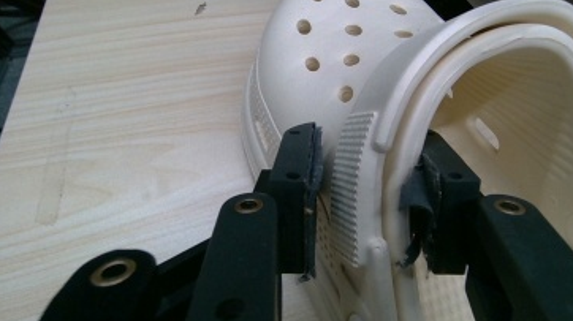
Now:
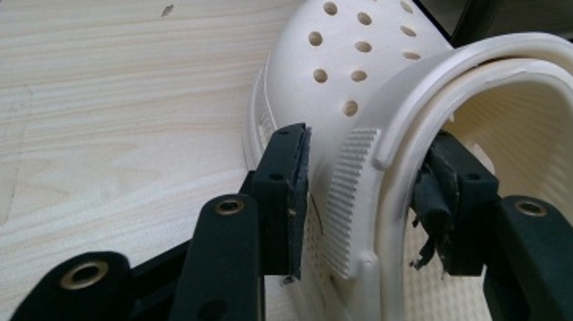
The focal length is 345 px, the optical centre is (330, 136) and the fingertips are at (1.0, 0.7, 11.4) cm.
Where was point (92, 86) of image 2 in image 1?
[131, 86]
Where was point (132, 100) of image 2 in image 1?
[169, 100]
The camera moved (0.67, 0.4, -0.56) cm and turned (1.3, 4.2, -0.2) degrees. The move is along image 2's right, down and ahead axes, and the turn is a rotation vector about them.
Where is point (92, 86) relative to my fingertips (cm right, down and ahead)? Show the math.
Same point in image 1: (131, 86)
Lens distortion: small
Without the rotation = (131, 86) rotated by (-1.3, -4.2, 0.2) degrees = (97, 91)
Disparity in x = 97 - 92 = 5 px, too small to triangulate
Depth ≈ 20.7 cm
Right of the camera ≈ -14.5 cm
Down from the camera ≈ -3.1 cm
From the fingertips = (right, down, depth) - fingertips = (-14.5, -3.1, 20.7) - (1.0, 0.7, 11.4) = (-15.5, -3.8, 9.3) cm
Between the fingers? no
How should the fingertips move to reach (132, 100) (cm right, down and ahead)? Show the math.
Same point in image 1: (169, 100)
Lens distortion: small
Without the rotation = (169, 100) rotated by (-1.3, -4.2, 0.2) degrees = (138, 106)
Disparity in x = 138 - 132 = 6 px, too small to triangulate
Depth ≈ 20.4 cm
Right of the camera ≈ -11.9 cm
Down from the camera ≈ -2.2 cm
From the fingertips = (right, down, depth) - fingertips = (-11.9, -2.2, 20.4) - (1.0, 0.7, 11.4) = (-12.9, -2.9, 9.0) cm
Between the fingers? no
